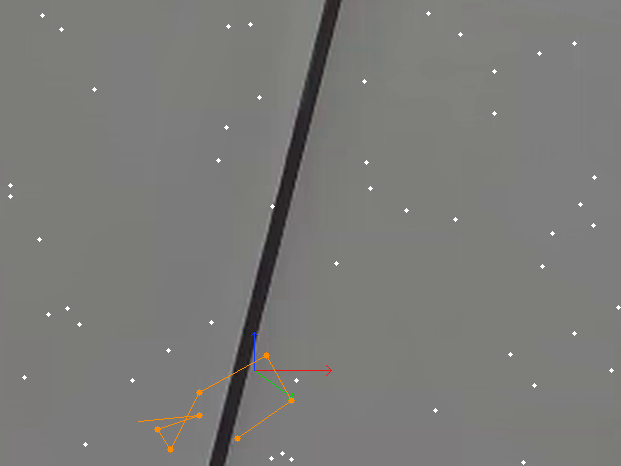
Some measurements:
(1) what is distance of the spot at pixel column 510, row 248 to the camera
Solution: 38.3 centimeters
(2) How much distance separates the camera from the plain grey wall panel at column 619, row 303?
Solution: 38.1 centimeters
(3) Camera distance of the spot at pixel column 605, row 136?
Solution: 38.9 centimeters
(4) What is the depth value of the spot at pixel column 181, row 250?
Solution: 36.6 centimeters
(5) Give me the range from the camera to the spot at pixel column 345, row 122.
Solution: 38.6 centimeters
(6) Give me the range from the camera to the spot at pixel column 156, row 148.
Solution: 37.1 centimeters
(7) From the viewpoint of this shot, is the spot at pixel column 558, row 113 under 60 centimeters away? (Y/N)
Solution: Y
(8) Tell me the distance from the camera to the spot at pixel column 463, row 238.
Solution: 38.3 centimeters
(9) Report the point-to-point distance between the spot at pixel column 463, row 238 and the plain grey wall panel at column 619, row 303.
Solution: 4.4 centimeters
